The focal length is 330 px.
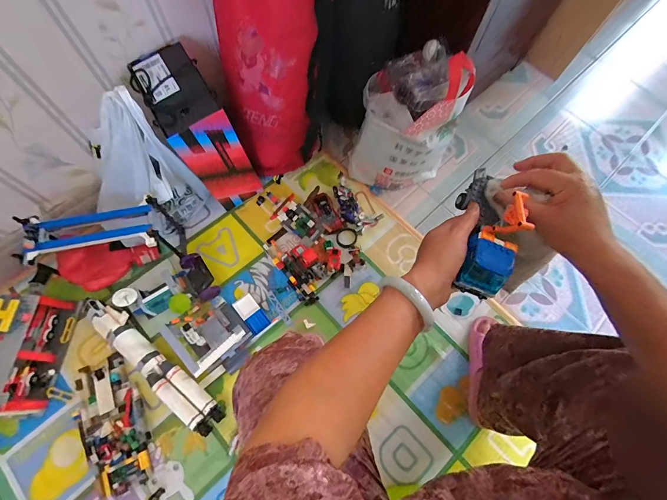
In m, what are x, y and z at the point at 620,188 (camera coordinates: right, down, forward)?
(0.831, -0.179, 0.971)

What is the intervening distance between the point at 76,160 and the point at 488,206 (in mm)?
832

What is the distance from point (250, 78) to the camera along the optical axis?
0.721 metres

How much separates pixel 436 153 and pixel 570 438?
0.760 m

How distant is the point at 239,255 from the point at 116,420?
17.43 inches

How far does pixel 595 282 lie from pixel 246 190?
78.0cm

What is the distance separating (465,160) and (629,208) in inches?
18.13

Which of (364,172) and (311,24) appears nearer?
(311,24)

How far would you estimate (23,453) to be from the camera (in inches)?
27.43

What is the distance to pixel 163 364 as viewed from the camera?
2.391 feet

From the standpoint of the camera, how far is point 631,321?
14.04 inches

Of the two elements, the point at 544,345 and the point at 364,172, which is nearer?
the point at 544,345

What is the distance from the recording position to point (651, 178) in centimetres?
99.3

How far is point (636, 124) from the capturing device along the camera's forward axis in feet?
3.420

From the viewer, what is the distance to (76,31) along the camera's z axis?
587 millimetres

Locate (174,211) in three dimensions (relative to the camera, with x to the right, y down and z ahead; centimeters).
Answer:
(-39.0, -9.5, 82.1)

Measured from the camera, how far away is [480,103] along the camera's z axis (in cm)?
113.8

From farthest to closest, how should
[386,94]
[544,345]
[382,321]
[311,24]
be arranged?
[386,94]
[311,24]
[544,345]
[382,321]

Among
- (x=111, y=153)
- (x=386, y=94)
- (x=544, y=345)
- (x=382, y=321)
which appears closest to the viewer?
(x=382, y=321)

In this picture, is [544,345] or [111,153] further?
[111,153]

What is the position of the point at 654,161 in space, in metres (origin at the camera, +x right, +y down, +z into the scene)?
(0.982, -0.271, 1.024)

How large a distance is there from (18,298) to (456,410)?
965 mm

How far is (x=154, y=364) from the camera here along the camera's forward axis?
725 millimetres
